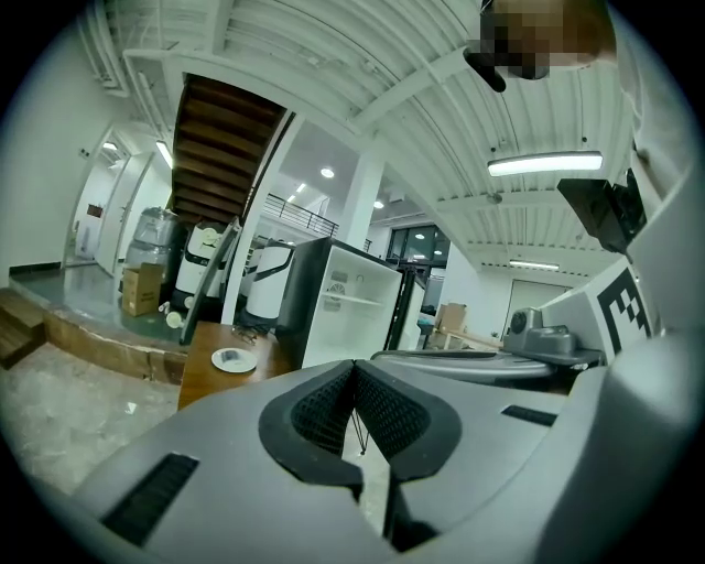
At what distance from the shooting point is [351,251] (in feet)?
2.470

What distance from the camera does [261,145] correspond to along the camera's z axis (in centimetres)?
206.0

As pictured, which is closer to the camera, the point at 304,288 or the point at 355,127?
the point at 304,288

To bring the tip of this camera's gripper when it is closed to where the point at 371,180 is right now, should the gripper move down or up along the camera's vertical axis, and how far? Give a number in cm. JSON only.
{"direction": "up", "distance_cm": 145.7}

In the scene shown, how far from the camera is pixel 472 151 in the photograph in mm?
1816

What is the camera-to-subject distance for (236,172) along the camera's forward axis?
2.299 m

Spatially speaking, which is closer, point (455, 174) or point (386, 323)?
point (386, 323)

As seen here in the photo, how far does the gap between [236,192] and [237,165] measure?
0.607 metres

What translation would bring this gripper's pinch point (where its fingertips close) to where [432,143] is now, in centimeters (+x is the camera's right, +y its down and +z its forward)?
(118.9, -217.9, 186.8)

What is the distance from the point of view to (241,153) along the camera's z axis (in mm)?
2022

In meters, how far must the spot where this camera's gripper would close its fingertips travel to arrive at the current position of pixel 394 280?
0.861

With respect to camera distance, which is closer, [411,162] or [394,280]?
[394,280]

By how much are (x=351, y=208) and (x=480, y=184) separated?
101.80 inches

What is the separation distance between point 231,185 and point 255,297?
2.347 meters

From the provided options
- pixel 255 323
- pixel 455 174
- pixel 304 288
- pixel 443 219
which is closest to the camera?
pixel 304 288

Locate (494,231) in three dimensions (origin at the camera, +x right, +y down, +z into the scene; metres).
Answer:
(3.874, -1.395, 3.718)

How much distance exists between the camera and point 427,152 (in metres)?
2.180

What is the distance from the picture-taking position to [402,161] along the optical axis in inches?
97.89

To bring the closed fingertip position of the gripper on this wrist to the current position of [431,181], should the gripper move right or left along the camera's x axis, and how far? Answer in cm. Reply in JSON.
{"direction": "right", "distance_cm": 153.1}

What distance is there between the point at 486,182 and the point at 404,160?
1.558m

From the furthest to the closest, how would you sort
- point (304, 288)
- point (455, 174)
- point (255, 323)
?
point (455, 174) → point (255, 323) → point (304, 288)

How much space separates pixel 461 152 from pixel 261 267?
130.89 inches

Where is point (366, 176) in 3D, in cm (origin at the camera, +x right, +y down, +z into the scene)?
(16.1, -141.2, 200.8)

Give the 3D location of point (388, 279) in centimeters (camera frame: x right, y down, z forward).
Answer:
(19.5, -1.6, 94.0)

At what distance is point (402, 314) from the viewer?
920 millimetres

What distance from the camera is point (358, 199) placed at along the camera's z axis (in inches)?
77.49

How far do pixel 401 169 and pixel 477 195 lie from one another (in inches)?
68.09
